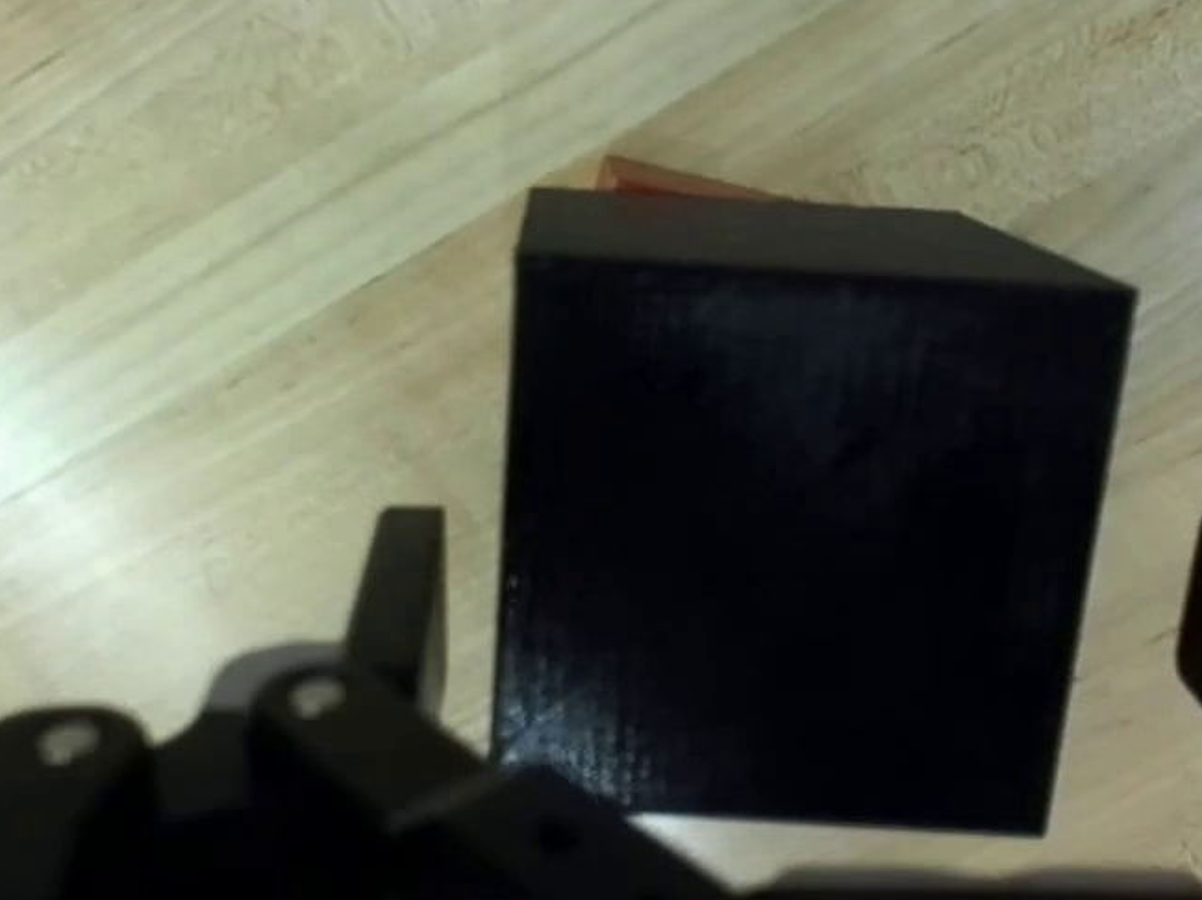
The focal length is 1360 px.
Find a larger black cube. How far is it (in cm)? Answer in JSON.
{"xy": [819, 375], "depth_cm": 14.5}
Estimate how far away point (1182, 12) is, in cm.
24.9
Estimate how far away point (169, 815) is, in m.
0.107
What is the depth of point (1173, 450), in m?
0.270
